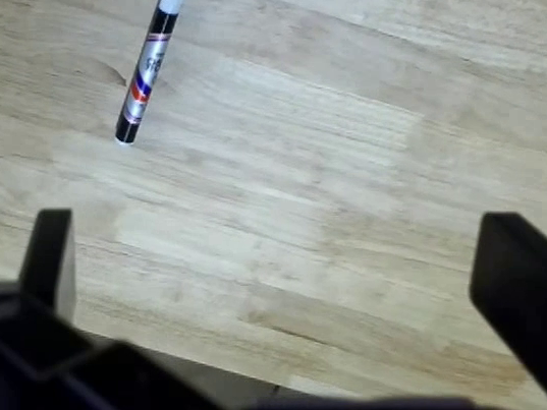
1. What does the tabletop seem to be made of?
Light wood
2. Report the depth value at the marker at 150,63. (Unit: inches)
~21 inches
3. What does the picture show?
A marker-like stick with a black, silver, red and blue body lies on a light wooden surface, with dark gripper fingers at the left and right edges.
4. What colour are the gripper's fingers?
Black
